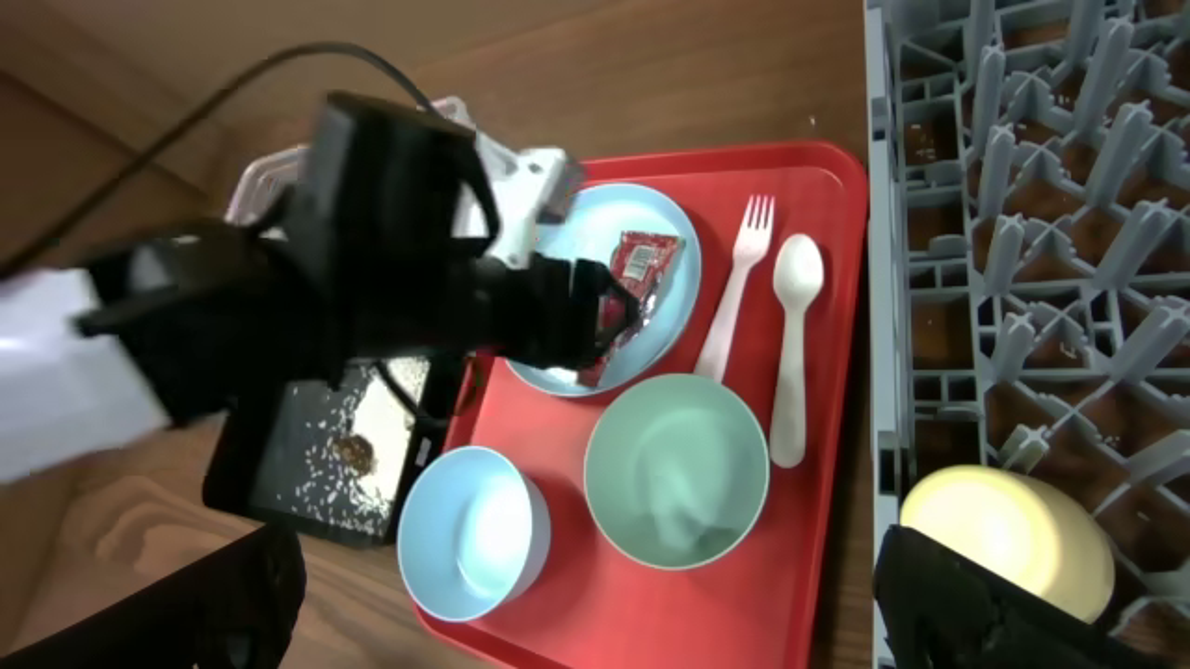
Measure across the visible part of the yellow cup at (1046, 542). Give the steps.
Real size ≈ 9.6 cm
Opposite edges: (924, 478), (1114, 578)
Apparent size = √((1114 − 924)² + (578 − 478)²) = 215 px
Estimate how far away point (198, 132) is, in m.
0.930
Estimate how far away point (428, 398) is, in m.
0.503
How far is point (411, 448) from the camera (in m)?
0.490
